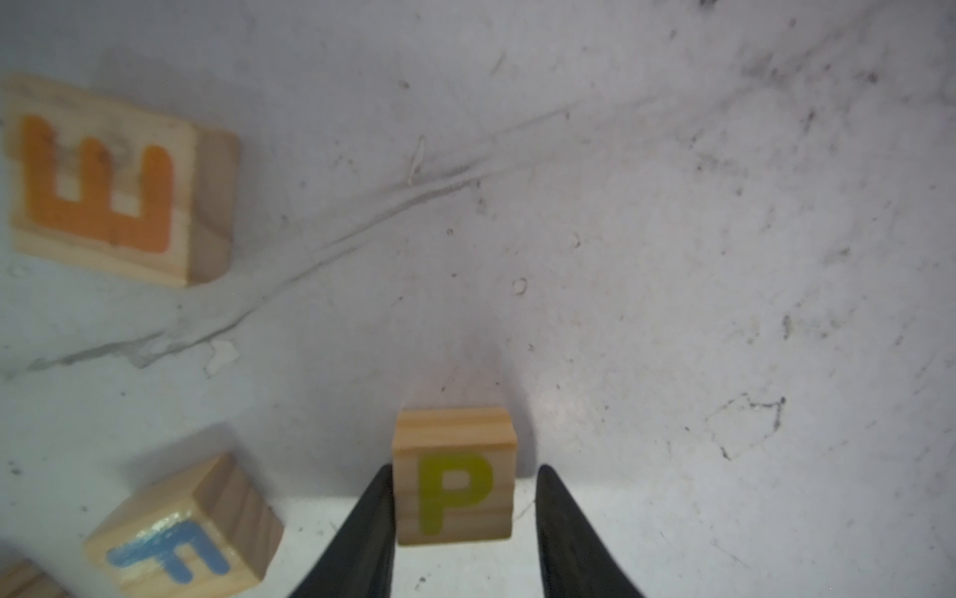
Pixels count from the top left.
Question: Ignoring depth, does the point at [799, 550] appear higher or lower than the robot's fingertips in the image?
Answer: lower

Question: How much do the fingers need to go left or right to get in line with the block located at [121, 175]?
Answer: left by 6.3 cm

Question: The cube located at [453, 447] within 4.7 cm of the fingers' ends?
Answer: yes

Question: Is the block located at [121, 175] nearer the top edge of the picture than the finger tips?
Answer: yes

